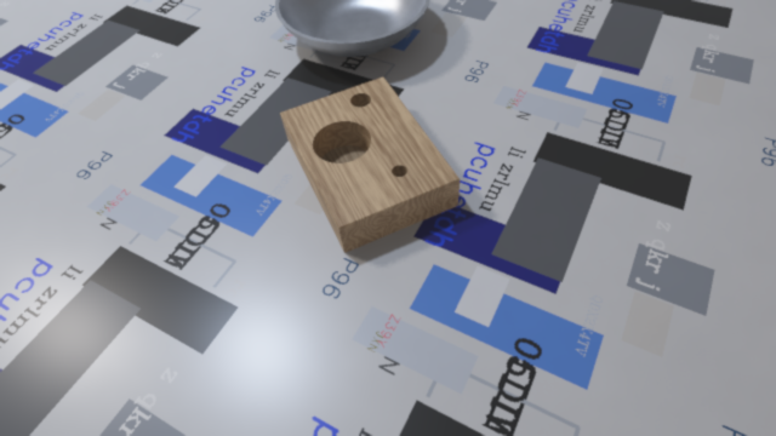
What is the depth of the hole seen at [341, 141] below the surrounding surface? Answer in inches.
0.8
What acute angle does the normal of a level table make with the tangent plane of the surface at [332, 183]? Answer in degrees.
90
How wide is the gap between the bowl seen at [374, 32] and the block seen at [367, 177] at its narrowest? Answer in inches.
1.2
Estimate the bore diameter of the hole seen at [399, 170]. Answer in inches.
0.4
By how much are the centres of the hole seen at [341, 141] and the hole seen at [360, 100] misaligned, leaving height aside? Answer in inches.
1.5
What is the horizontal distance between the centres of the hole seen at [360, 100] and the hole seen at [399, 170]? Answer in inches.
2.6
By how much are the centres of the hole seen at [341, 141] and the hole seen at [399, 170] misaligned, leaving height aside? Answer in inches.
1.7
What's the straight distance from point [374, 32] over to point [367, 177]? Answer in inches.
6.7
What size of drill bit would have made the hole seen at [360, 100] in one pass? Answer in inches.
0.5
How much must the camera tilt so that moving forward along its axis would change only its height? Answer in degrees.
36
